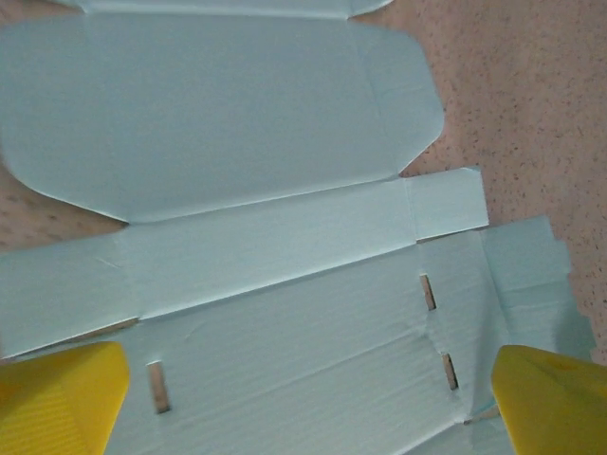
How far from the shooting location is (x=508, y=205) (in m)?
0.247

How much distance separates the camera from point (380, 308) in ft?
0.644

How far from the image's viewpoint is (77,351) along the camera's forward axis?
0.276 ft

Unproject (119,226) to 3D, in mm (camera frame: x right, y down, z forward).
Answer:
(-78, 0, 156)

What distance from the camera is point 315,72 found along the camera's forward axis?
0.207 meters

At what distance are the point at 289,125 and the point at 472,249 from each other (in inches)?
5.32

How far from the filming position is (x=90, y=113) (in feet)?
0.523

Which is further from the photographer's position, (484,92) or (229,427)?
(484,92)

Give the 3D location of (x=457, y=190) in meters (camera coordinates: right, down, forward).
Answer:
(0.097, -0.023, 0.232)

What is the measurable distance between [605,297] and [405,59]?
22.5 centimetres

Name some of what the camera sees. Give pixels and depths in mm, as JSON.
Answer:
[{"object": "paper box", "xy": [218, 123], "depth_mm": 181}]

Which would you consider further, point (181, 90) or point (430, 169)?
point (430, 169)

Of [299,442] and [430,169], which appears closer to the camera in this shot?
[299,442]

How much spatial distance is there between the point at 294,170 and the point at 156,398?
121mm

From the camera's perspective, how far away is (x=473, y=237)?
0.230 metres

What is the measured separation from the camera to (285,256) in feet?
0.597

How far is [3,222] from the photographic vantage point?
0.141 metres

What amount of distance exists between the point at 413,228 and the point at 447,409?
0.101 metres
